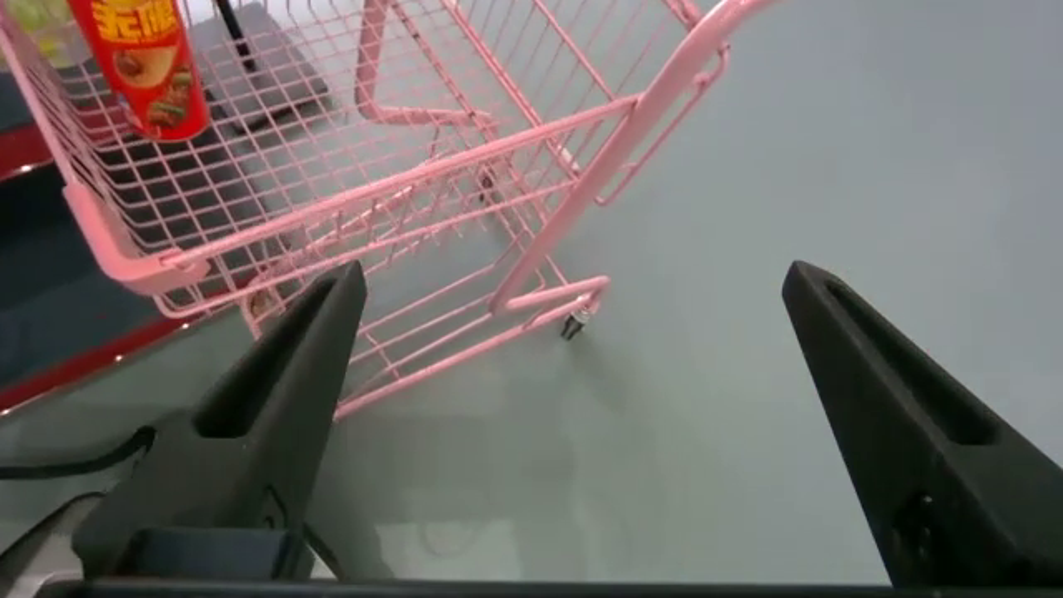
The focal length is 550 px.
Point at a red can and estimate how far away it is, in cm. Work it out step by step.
Pixel: (150, 67)
Edge pixels: (105, 77), (190, 49)
Size in pixels = √((190 − 105)² + (77 − 49)²) = 89 px
Actual size ≈ 6.6 cm
Depth = focal length × actual size / size in pixels = 550 × 6.6 / 89 = 40.8 cm
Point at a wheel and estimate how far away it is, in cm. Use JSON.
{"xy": [572, 326], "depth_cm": 107.6}
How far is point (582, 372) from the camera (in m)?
1.09
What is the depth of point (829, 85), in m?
1.50
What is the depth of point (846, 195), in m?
1.38
